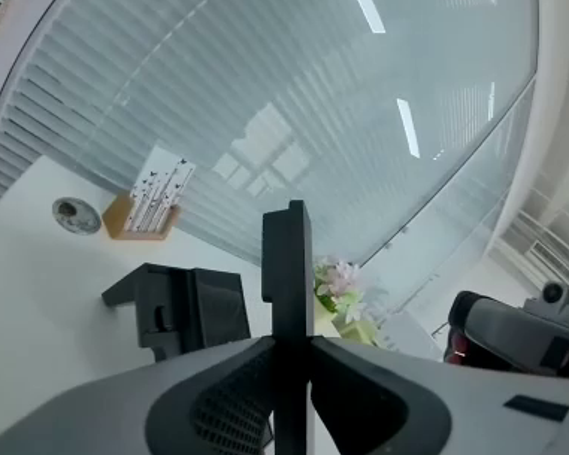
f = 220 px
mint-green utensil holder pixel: Not in this picture.
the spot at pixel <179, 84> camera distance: 29.3 cm.
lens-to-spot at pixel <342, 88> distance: 40.9 cm.
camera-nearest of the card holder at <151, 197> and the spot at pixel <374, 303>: The card holder at <151, 197>.
